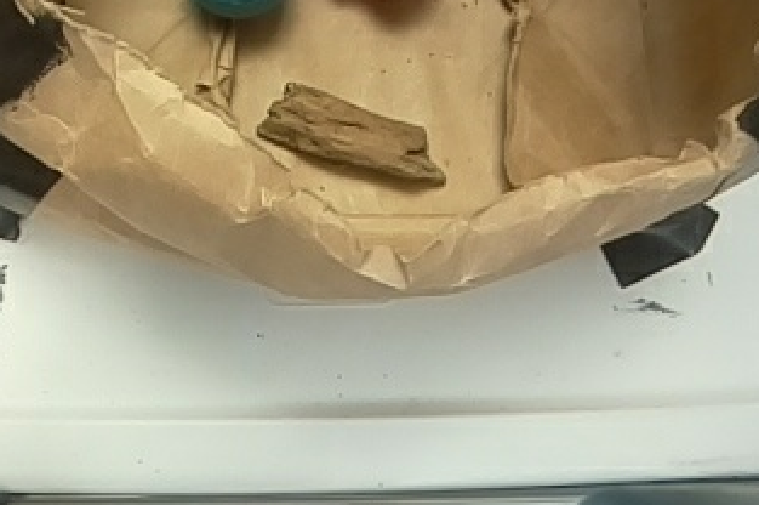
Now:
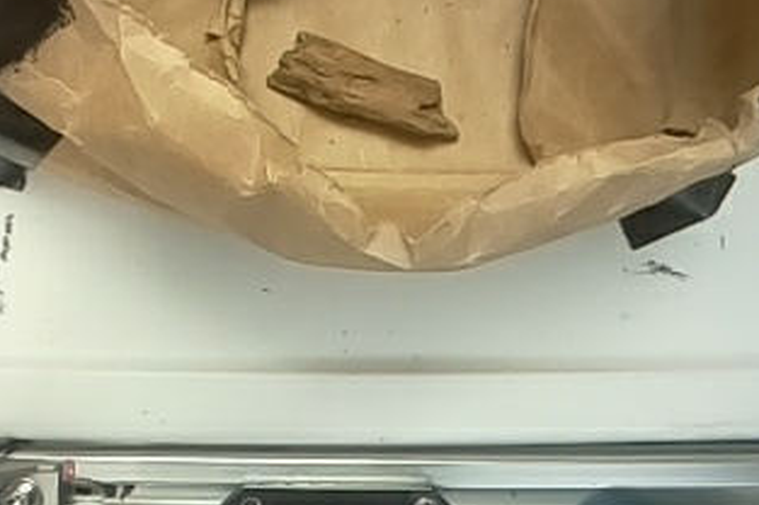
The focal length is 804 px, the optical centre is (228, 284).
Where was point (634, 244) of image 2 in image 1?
[622, 282]
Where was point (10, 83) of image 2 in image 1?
[8, 122]
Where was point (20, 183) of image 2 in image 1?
[15, 232]
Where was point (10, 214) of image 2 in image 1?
[4, 265]
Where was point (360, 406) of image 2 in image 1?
[357, 451]
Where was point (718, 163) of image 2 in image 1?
[701, 183]
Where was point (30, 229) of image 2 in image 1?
[24, 279]
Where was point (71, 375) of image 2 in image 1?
[65, 424]
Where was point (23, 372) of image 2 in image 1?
[16, 423]
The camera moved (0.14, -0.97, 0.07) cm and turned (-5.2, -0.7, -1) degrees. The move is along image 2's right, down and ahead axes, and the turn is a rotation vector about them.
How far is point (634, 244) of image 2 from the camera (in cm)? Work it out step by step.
In image 1: (622, 282)
Lens distortion: small
Corrected for the turn = (622, 282) rotated by (5.2, 0.7, 1) degrees = (636, 216)
Shift in y = 216 - 244 = -28 px
Pixels from centre = 216 - 284 = -68 px
Depth = (focal length * move down - pixels from centre * move ahead) / shift = (804 * (-0.97) - (-68) * 0.07) / (-28) = (-779.88 - (-4.76)) / (-28) = -775.12 / (-28) = 27.7 cm
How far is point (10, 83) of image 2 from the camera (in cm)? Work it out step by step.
In image 1: (8, 122)
Lens distortion: small
Corrected for the turn = (8, 122) rotated by (5.2, 0.7, 1) degrees = (17, 41)
Shift in y = 41 - 83 = -42 px
Pixels from centre = 41 - 284 = -243 px
Depth = (focal length * move down - pixels from centre * move ahead) / shift = (804 * (-0.97) - (-243) * 0.07) / (-42) = (-779.88 - (-17.01)) / (-42) = -762.87 / (-42) = 18.2 cm
